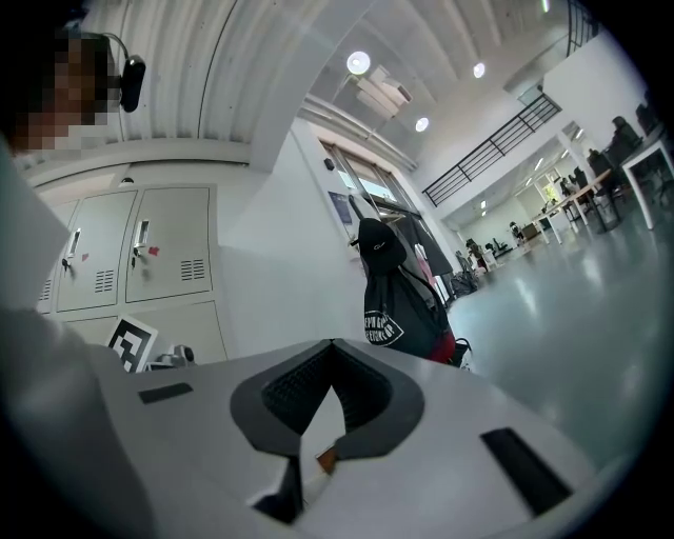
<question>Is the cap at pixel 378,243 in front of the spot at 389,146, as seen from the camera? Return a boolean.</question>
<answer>True</answer>
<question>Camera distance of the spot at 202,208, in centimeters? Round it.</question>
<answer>Around 45 cm.</answer>
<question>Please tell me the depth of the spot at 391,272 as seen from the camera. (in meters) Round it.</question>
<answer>Looks like 0.62 m.</answer>
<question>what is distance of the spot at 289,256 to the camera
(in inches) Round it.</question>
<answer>44 in.</answer>
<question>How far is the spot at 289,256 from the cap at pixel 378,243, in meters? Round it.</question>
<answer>Roughly 0.70 m.</answer>
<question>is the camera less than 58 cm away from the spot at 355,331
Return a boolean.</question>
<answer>False</answer>
